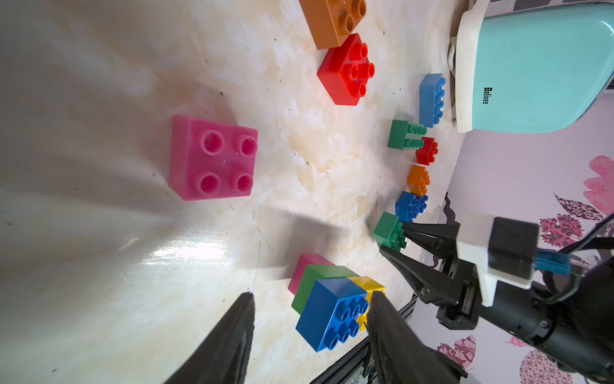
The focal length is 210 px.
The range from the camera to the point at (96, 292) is 8.6 cm.
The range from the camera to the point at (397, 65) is 22.8 cm.
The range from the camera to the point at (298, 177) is 15.7 cm.
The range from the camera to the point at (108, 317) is 9.1 cm.
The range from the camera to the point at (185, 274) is 11.2 cm.
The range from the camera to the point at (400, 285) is 50.9 cm.
